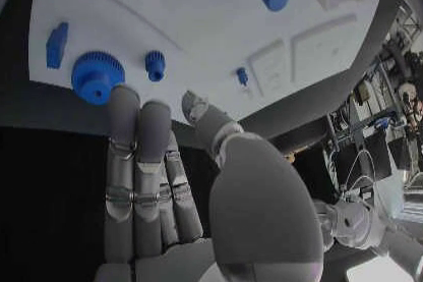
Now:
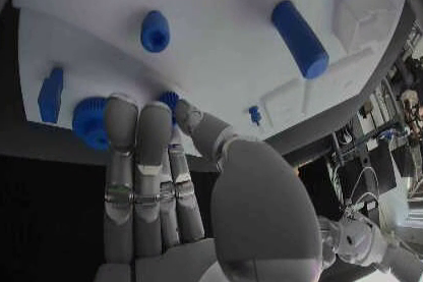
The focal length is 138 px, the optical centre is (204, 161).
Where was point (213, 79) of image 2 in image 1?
[198, 34]
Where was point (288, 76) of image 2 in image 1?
[272, 37]
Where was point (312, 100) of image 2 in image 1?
[300, 67]
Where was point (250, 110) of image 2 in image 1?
[237, 72]
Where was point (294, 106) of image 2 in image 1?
[282, 71]
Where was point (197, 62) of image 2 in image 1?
[183, 15]
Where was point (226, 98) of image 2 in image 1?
[212, 55]
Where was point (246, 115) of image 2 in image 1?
[234, 78]
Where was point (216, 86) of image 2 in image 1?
[201, 41]
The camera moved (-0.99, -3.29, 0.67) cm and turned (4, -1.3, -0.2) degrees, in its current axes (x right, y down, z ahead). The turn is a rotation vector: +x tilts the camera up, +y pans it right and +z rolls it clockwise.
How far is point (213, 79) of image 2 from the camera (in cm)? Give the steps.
In image 1: (198, 34)
Lens distortion: too large to triangulate
Estimated depth ≈ 10.9 cm
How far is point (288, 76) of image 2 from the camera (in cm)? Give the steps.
In image 1: (272, 37)
Lens distortion: too large to triangulate
Estimated depth ≈ 12.0 cm
